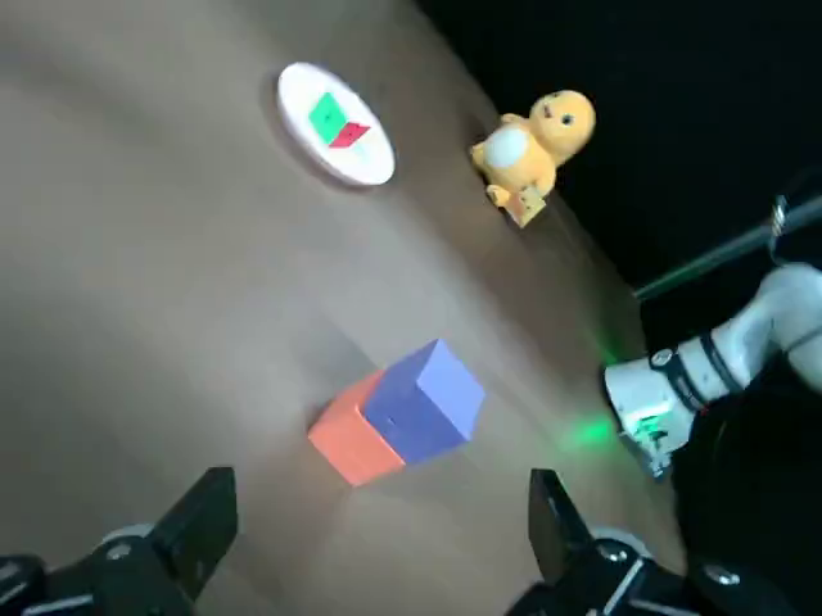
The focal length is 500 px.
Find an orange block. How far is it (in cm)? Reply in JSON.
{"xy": [343, 435], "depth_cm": 39.1}
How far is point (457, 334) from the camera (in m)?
0.660
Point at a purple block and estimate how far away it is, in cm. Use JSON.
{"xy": [424, 404], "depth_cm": 34.7}
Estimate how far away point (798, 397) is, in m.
0.876
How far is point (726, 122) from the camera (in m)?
1.241
